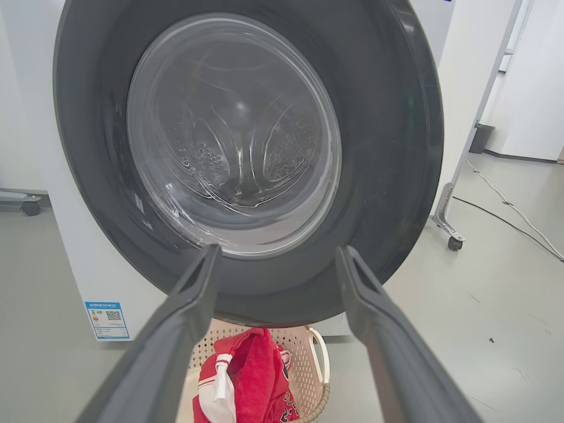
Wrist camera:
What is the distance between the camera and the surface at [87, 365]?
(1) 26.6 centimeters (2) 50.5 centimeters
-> (2) 50.5 centimeters
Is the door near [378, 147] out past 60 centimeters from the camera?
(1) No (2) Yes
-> (1) No
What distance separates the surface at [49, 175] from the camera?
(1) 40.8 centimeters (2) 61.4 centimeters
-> (1) 40.8 centimeters
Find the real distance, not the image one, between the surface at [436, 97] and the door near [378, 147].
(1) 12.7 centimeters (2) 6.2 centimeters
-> (2) 6.2 centimeters
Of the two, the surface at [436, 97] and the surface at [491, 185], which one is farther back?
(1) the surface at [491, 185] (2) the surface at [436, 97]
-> (1) the surface at [491, 185]
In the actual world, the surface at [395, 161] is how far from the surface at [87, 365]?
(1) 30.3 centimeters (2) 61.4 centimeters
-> (2) 61.4 centimeters
